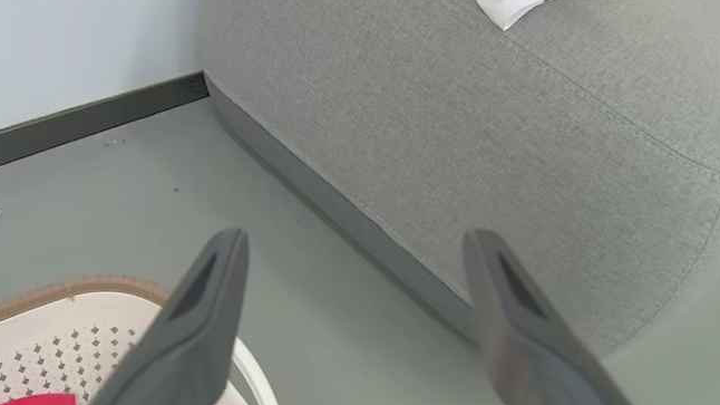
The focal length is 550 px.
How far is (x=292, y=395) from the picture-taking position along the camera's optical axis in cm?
53.6

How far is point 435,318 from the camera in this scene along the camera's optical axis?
64.6cm

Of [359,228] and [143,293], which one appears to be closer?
[143,293]

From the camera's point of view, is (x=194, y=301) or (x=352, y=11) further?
(x=352, y=11)

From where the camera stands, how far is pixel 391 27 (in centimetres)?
45.4

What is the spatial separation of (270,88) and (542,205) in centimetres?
30.5

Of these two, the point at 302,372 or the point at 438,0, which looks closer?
the point at 438,0

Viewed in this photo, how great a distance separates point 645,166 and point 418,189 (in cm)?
18.9

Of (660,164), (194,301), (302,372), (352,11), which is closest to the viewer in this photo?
(194,301)

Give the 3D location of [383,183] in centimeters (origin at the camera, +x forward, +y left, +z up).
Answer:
(52.6, -2.3, 1.7)

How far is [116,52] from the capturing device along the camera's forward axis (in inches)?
24.79

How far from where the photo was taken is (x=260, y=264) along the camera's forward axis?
0.626 metres

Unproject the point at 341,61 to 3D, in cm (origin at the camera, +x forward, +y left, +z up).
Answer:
(49.4, 1.6, 12.7)

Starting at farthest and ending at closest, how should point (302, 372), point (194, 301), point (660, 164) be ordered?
point (302, 372) → point (660, 164) → point (194, 301)

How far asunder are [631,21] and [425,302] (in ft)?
1.235

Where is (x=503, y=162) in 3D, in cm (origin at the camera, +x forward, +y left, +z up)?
(43.5, -11.4, 3.1)

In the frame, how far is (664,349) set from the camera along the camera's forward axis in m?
0.731

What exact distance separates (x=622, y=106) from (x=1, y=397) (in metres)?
0.493

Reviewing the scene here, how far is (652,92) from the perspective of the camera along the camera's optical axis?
39.1 centimetres

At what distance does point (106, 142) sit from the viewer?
2.242 ft

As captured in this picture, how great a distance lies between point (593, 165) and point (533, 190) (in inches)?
1.95

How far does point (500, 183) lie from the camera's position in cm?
44.3
